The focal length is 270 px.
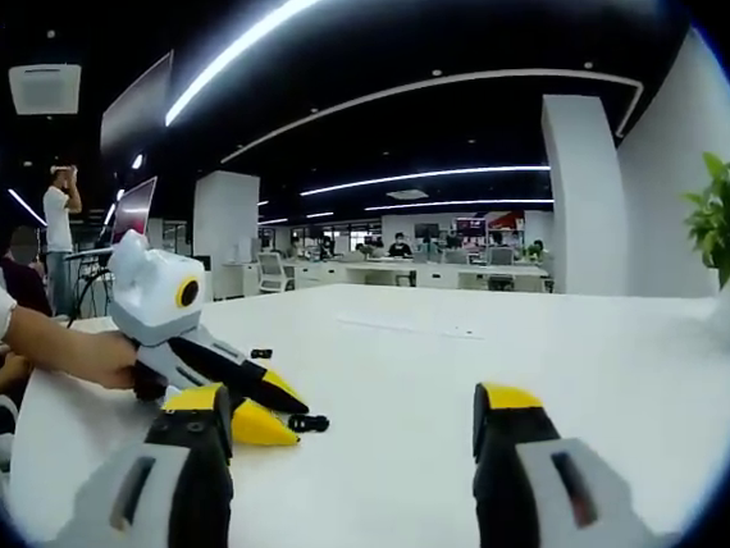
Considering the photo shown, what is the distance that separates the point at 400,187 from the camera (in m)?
4.931

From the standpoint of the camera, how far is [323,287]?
1.100 metres

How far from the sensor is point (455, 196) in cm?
484.6

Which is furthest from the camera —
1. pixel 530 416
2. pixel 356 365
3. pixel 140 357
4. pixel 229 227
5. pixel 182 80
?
pixel 229 227

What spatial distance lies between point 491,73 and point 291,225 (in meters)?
4.497

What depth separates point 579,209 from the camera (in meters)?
1.911

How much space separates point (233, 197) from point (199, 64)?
10.433ft

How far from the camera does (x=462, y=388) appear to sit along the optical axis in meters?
0.255

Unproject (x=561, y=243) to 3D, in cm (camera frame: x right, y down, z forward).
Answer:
(196.5, -29.5, 216.2)

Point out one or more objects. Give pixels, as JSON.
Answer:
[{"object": "plant", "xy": [728, 222]}]

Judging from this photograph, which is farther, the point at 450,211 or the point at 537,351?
the point at 450,211

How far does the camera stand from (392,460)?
0.155 m

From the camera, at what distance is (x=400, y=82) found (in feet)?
7.769

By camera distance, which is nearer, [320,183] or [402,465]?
[402,465]

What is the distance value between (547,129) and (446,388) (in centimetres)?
326.2

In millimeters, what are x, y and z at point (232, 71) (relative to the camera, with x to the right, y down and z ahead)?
(-1373, -2163, 1998)

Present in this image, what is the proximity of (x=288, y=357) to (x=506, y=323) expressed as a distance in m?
0.421

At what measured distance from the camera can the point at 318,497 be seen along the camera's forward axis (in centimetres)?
11.7
